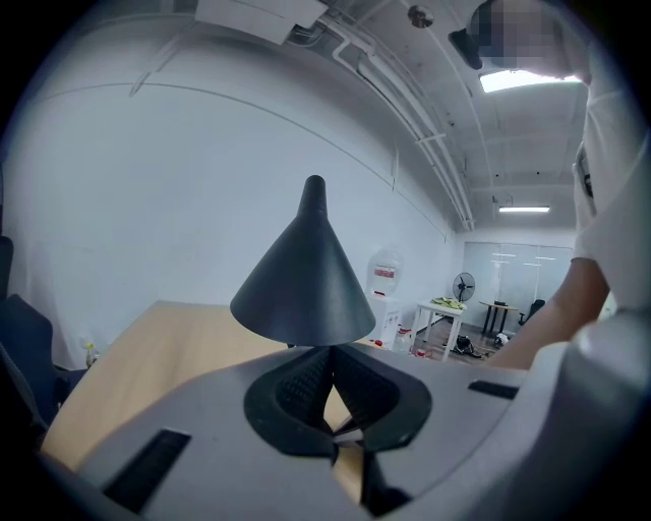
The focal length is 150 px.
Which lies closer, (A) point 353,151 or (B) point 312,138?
(B) point 312,138

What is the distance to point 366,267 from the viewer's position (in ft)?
4.997

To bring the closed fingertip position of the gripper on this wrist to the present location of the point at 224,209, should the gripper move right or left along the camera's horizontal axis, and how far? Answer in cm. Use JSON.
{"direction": "left", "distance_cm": 61.9}

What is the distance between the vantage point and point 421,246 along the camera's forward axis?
7.480ft

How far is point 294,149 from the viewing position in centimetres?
98.4

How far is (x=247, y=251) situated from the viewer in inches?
34.94

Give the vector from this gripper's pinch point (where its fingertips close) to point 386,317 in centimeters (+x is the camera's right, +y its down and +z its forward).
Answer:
(52.2, 45.0, 119.6)

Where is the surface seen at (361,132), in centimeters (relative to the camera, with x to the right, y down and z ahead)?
(36.9, -142.6, 136.2)

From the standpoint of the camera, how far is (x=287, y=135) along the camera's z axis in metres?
0.936

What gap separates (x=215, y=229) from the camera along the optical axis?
29.95 inches

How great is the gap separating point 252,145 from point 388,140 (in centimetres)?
175.1

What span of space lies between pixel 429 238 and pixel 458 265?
2413mm

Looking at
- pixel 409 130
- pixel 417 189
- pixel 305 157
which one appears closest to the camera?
pixel 305 157

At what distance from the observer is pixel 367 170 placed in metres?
1.439

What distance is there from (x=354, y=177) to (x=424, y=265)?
1.964 metres

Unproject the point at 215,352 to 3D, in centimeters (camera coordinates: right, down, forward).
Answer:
(-37.1, 29.6, 39.5)

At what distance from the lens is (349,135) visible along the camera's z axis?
1.269 m

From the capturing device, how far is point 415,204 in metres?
2.079

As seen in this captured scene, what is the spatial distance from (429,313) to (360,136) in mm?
3400

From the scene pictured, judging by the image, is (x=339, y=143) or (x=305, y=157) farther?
(x=339, y=143)

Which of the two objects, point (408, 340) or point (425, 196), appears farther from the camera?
point (425, 196)

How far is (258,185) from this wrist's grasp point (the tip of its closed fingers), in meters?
1.052

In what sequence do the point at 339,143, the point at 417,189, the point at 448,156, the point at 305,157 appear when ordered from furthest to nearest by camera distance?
the point at 417,189, the point at 448,156, the point at 339,143, the point at 305,157

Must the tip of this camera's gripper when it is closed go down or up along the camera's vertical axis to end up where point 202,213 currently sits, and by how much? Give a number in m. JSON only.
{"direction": "up", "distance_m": 0.337}

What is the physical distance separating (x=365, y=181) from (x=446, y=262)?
10.624 ft

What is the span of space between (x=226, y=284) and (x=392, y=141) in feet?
8.172

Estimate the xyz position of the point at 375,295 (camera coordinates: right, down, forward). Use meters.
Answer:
(0.470, 0.321, 1.447)
